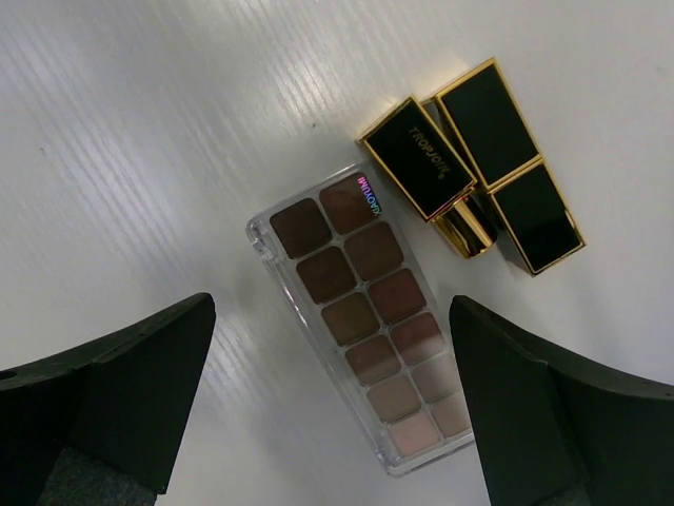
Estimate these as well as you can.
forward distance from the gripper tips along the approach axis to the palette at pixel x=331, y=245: 2.4 centimeters
